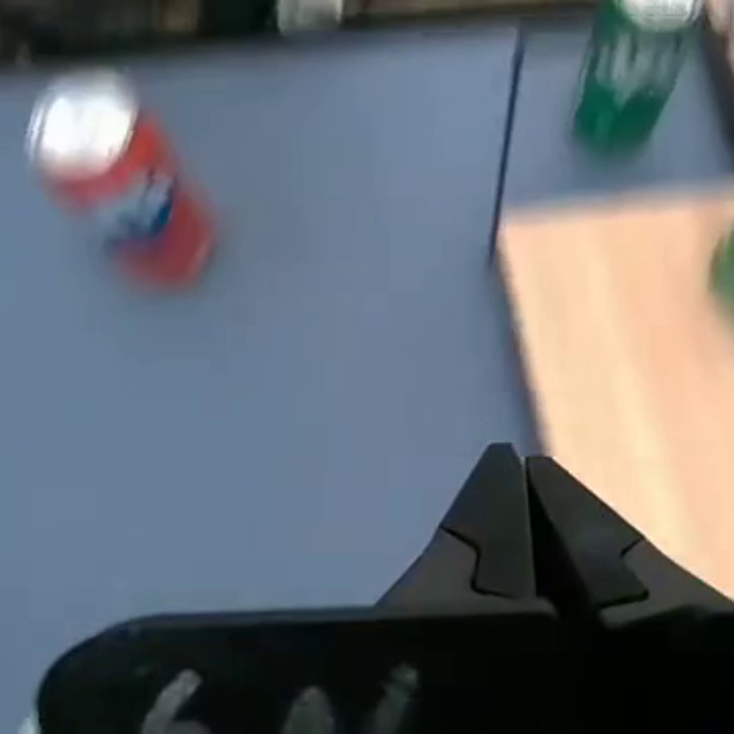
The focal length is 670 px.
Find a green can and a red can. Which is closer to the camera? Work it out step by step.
Green can: pixel (643, 33), depth ≈ 39.2 cm
Red can: pixel (102, 155), depth ≈ 33.2 cm
Depths: 33.2 < 39.2
Answer: red can
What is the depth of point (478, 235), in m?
0.467
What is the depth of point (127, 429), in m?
0.408
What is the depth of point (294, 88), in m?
0.507
